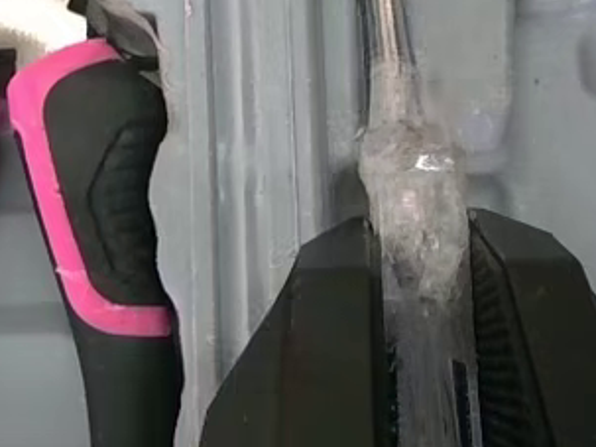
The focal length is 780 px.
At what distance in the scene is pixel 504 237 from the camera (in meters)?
0.089

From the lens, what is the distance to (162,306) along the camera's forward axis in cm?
11.5

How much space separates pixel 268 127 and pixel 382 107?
1.7 cm

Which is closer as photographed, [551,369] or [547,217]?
[551,369]

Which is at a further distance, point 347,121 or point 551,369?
point 347,121

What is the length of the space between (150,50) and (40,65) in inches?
0.64

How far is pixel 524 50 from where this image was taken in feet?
0.379

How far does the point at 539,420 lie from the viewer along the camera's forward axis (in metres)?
0.064

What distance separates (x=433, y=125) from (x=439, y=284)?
0.022 m

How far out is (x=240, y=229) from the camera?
0.362 feet

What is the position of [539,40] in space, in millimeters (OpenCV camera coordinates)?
(38, -28, 116)

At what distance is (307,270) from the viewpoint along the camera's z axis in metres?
0.084

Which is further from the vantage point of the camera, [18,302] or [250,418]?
[18,302]

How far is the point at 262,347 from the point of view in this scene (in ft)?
0.244

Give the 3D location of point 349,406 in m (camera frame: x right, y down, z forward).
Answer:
(0.004, 0.015, 0.065)

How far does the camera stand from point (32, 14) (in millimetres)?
120

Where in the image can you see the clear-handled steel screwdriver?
(404, 195)

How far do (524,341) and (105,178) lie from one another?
0.068m
